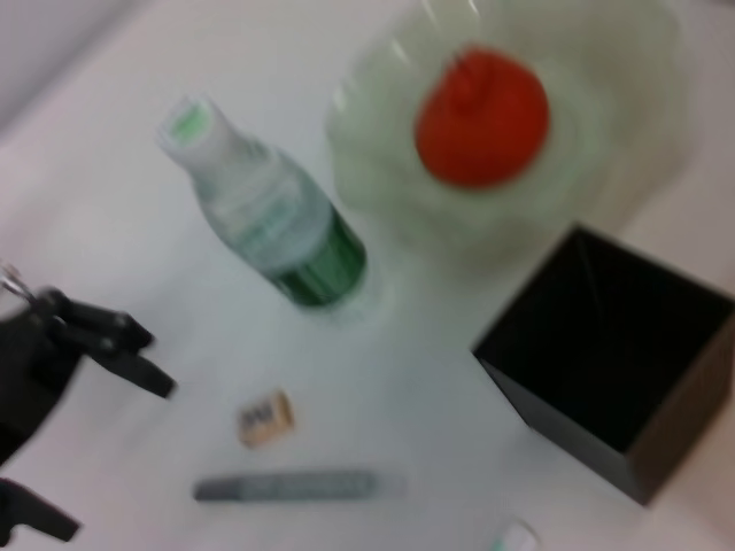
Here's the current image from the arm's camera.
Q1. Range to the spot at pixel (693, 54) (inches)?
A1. Close to 16.9 in.

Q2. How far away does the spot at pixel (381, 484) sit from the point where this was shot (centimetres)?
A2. It's 37.9 cm away.

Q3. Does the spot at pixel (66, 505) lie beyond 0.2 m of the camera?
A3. yes

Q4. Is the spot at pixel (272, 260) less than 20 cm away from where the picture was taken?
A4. no

